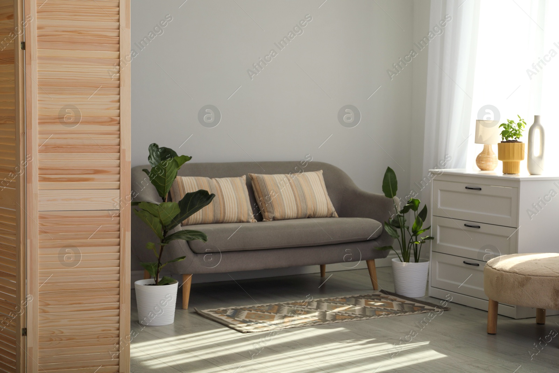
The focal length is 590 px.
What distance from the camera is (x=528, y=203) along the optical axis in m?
3.62

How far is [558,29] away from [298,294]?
259 centimetres

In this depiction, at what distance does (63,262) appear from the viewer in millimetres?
2506

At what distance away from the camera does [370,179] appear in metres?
5.53

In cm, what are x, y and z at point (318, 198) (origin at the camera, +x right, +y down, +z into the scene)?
(31, 9, 466)

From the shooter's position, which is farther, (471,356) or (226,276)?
(226,276)

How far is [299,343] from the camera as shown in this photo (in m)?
3.16

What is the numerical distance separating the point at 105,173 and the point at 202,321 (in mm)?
1369

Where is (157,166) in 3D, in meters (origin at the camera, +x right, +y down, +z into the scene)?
(-0.72, -0.12, 3.49)

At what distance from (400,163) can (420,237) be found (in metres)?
0.97

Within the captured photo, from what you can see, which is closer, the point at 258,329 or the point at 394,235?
the point at 258,329

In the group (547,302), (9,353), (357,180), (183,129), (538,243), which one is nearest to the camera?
(9,353)

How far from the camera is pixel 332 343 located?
125 inches

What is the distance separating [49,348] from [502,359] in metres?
2.10

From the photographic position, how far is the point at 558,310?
12.4ft

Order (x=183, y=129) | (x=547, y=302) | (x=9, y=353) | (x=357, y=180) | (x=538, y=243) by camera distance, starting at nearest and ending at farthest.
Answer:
(x=9, y=353) < (x=547, y=302) < (x=538, y=243) < (x=183, y=129) < (x=357, y=180)

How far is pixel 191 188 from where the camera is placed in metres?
4.21

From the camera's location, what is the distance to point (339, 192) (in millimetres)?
4918

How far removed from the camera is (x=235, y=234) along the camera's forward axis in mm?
3918

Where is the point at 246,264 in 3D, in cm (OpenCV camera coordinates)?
(-22, 52, 400)

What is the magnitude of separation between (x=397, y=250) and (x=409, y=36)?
6.60 ft

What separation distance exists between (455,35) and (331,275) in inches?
88.6

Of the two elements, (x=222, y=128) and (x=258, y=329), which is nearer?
(x=258, y=329)
